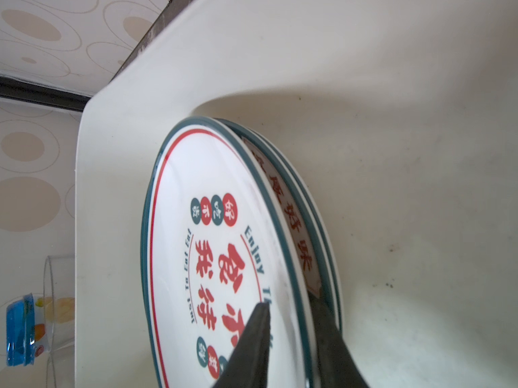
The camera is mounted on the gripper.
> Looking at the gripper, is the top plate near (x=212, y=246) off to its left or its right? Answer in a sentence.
To bring the tool in line with the top plate near (x=212, y=246), nudge it left.
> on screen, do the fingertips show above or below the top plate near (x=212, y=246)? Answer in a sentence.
In the frame, the fingertips are below the top plate near (x=212, y=246).
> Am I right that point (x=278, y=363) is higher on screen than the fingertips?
No.
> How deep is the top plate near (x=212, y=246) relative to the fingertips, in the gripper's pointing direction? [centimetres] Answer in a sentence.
In the gripper's forward direction, the gap from the tips to the top plate near (x=212, y=246) measures 5.8cm.
